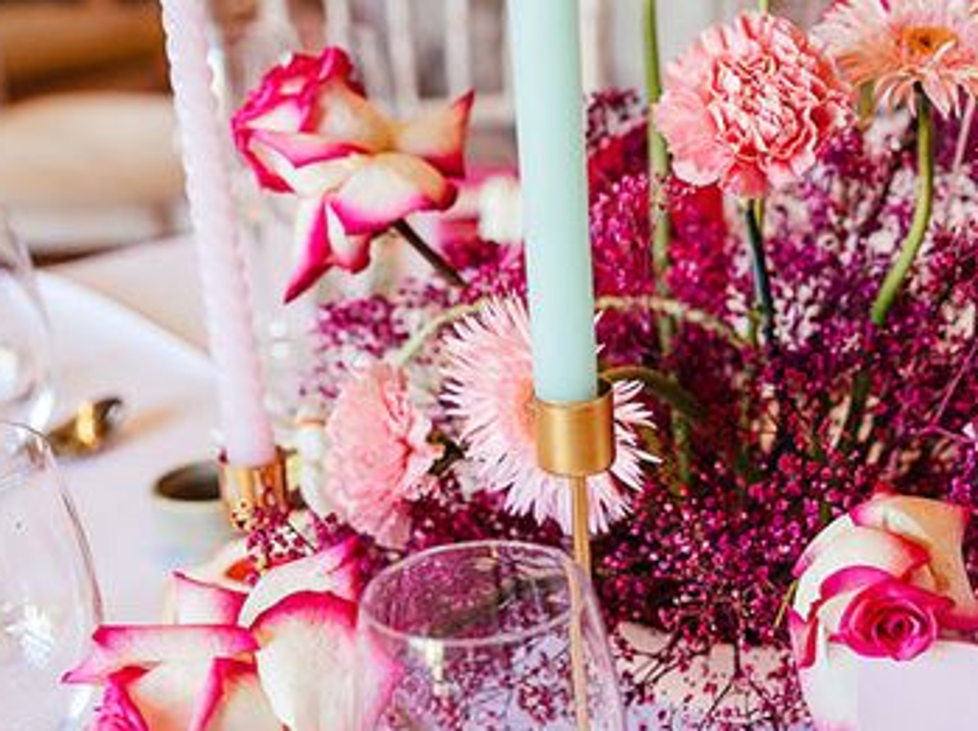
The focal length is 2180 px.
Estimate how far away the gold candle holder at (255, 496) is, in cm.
93.2
